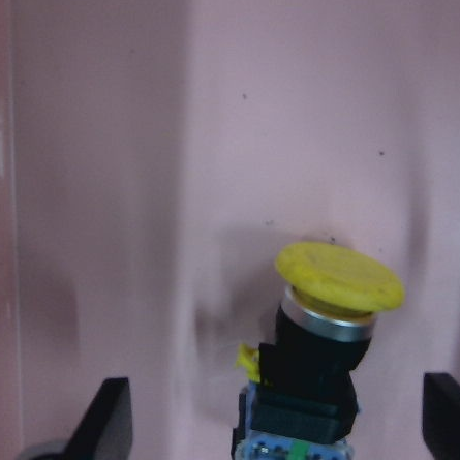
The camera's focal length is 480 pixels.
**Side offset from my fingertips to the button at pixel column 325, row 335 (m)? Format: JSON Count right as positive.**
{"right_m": 0.013}

